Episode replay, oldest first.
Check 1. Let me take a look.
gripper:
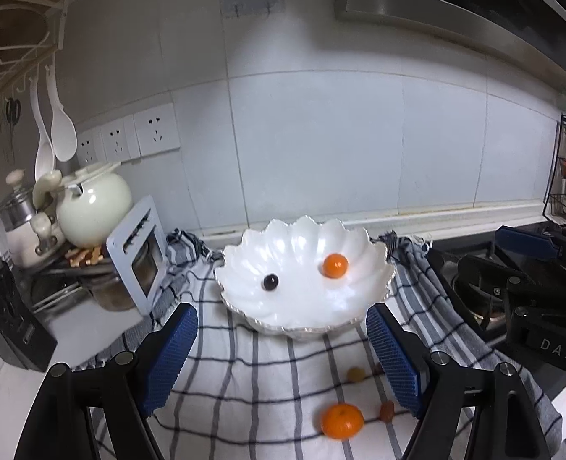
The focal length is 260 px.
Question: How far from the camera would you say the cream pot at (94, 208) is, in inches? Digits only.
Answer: 13.4

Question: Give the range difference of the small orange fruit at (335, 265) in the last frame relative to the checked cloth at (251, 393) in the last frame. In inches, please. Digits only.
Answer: 6.4

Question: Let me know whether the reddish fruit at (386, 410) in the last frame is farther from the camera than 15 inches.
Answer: No.

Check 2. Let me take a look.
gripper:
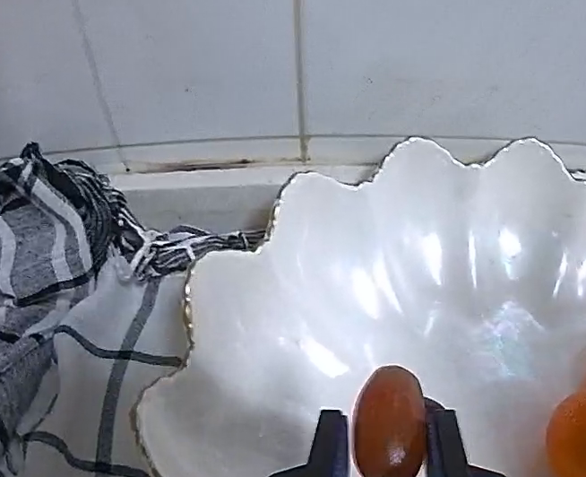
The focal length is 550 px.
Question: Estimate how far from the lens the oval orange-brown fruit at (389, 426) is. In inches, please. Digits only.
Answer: 4.4

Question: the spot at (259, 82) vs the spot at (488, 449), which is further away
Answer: spot at (259, 82)

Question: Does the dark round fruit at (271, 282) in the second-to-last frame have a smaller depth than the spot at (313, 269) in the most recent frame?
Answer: No.

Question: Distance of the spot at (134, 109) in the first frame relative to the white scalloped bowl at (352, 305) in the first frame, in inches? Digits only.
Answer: 21.0

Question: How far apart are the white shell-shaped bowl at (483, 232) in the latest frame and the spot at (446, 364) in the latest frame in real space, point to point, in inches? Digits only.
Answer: 2.8

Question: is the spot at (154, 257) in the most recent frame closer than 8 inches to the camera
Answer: No.

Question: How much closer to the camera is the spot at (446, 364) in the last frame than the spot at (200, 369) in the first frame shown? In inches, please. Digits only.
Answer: 2.8

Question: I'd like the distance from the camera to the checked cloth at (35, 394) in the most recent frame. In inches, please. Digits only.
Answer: 9.4

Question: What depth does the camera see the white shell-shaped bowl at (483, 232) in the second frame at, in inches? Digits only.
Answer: 10.5

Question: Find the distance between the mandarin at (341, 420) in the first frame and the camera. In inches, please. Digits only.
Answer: 8.3

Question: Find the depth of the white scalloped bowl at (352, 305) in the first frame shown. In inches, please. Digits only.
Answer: 15.3

